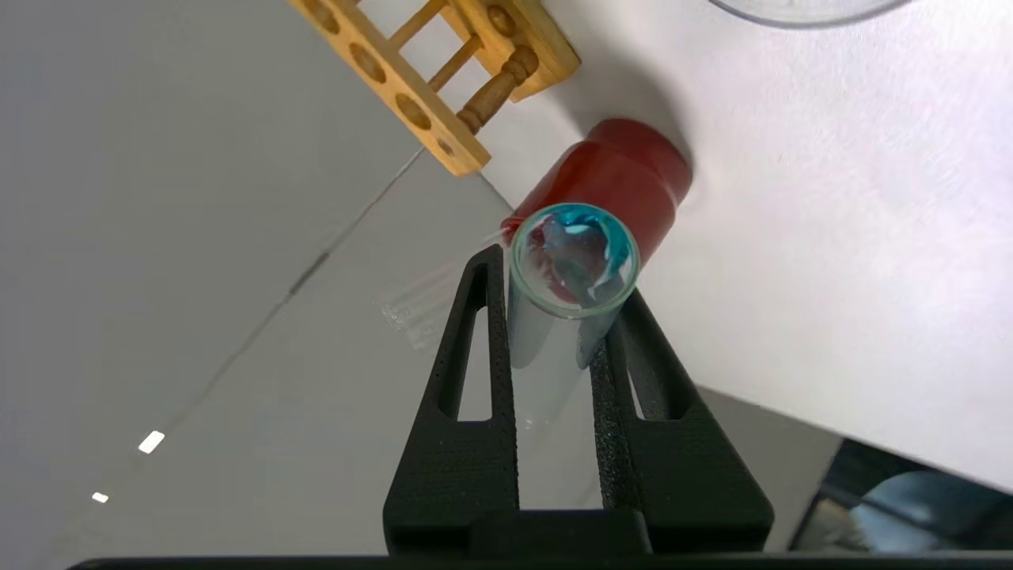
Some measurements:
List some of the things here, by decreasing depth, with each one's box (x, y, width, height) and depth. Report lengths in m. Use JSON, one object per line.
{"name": "wooden test tube rack", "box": [289, 0, 290, 176], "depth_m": 0.277}
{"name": "red plastic bottle", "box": [501, 119, 191, 146], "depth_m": 0.270}

